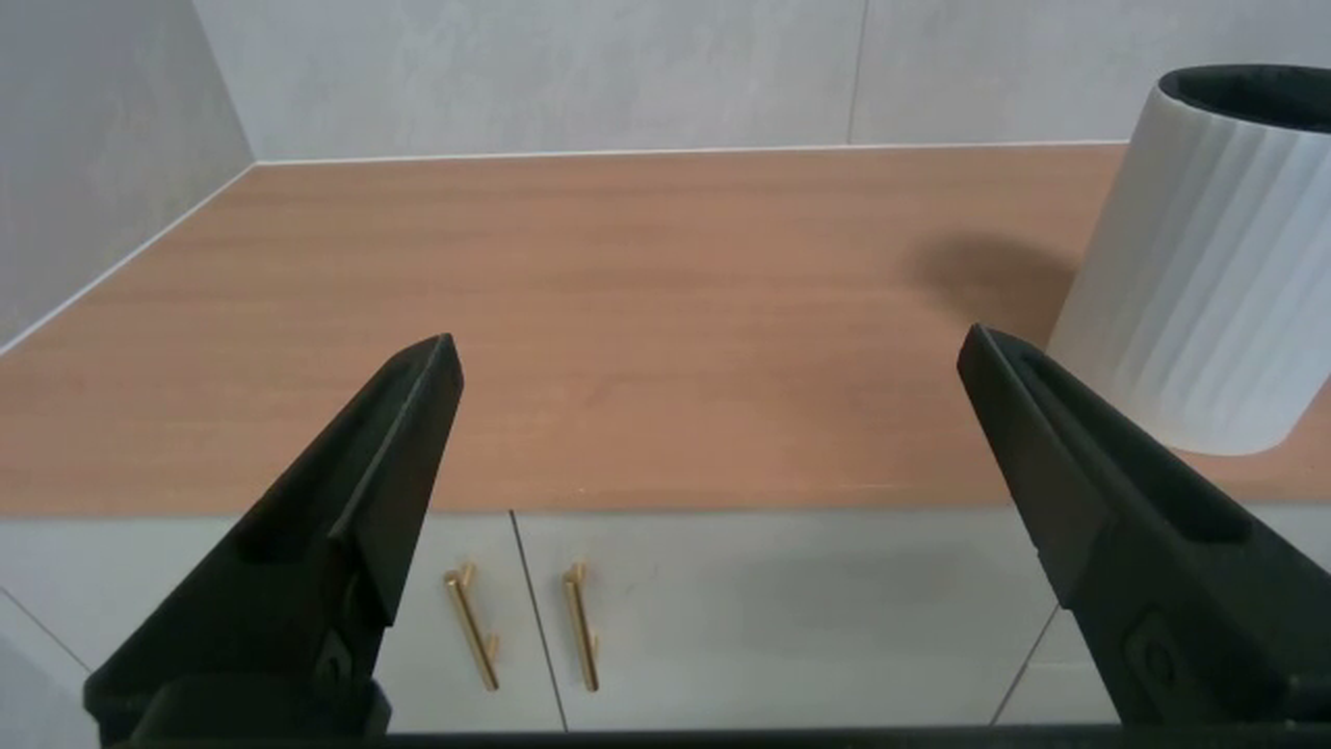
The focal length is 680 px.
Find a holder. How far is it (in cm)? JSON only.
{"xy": [1230, 271], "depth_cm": 37.0}
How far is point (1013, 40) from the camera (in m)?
0.815
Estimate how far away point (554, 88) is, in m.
0.856
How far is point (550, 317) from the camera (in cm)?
58.7
